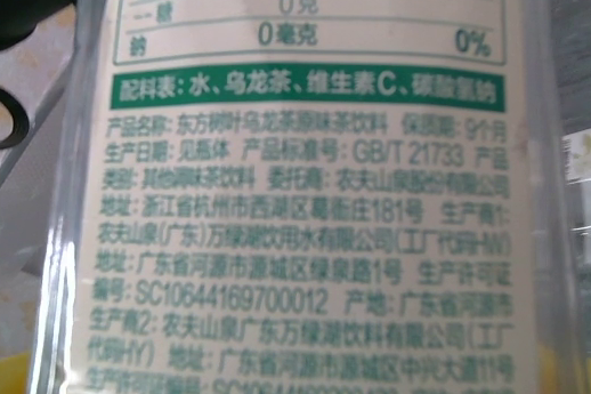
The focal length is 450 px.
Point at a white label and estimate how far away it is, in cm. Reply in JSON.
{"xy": [307, 263], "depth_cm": 5.1}
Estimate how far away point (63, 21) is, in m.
0.54
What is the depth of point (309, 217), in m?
0.05
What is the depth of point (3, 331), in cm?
56.5
